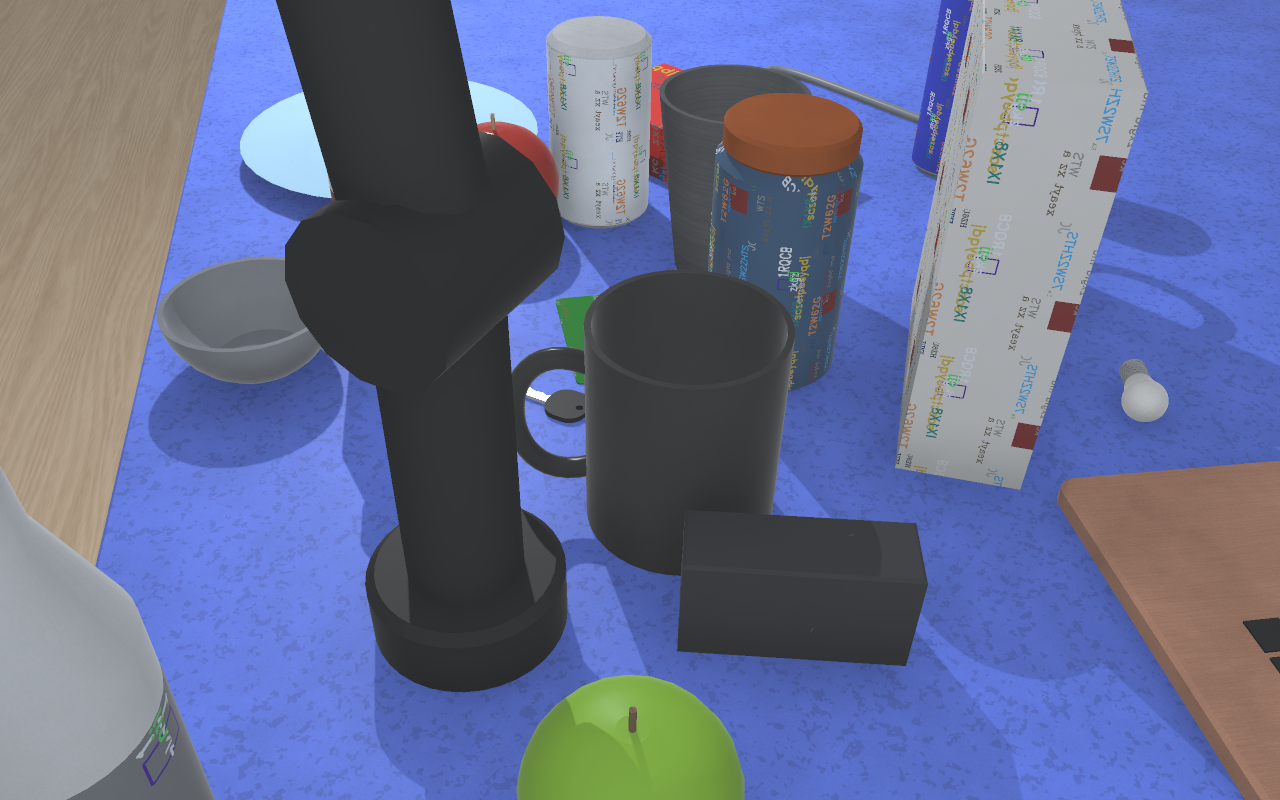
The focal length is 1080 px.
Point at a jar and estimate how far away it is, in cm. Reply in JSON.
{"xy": [789, 212], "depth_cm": 51.4}
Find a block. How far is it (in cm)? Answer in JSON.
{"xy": [800, 587], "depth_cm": 41.9}
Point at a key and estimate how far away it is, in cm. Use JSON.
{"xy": [561, 404], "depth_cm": 57.2}
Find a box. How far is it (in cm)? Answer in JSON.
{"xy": [1014, 229], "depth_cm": 45.0}
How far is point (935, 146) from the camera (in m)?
0.777
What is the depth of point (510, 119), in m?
0.829
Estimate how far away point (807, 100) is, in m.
0.540
